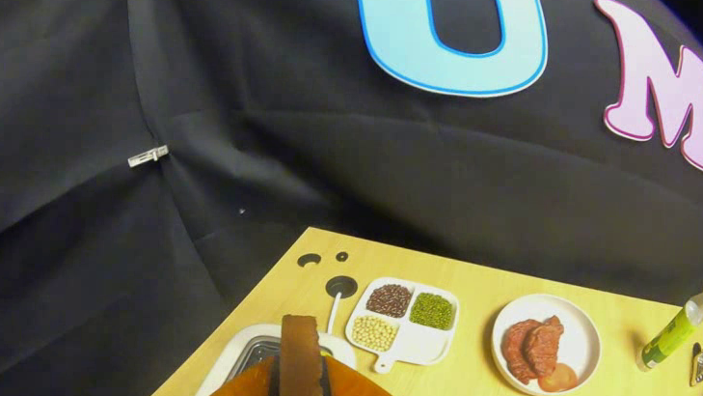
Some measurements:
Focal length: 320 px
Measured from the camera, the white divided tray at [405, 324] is 16.4 inches away.
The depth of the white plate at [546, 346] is 13.4 inches.
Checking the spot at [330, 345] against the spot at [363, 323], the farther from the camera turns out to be the spot at [363, 323].
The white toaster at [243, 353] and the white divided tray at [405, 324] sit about 10.3 inches from each other.
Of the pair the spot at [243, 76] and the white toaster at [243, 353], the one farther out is the spot at [243, 76].
